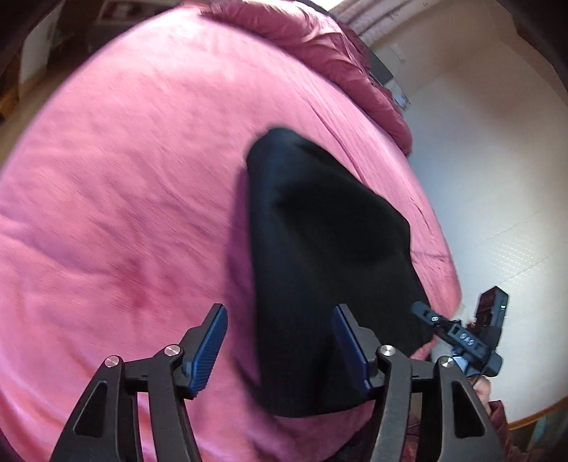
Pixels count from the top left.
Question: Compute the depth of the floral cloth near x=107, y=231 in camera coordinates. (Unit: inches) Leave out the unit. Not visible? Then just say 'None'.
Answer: None

